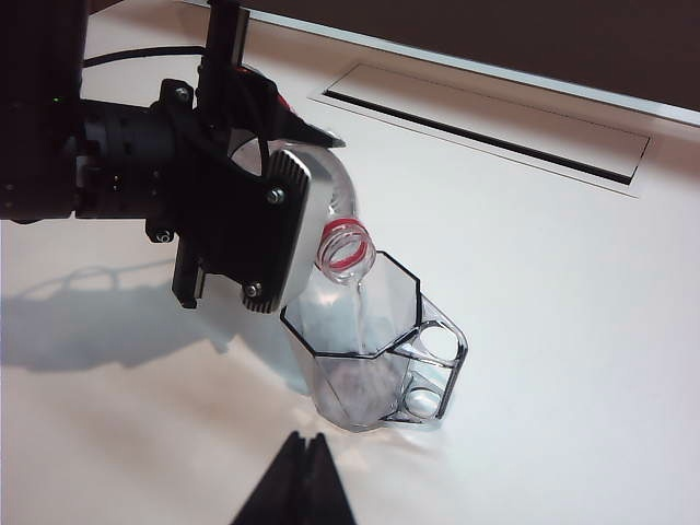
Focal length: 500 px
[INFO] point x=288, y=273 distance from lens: 0.22 m
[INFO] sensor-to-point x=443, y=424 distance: 0.33 m
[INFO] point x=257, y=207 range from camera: 0.22 m
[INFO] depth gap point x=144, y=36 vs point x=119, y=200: 0.54 m
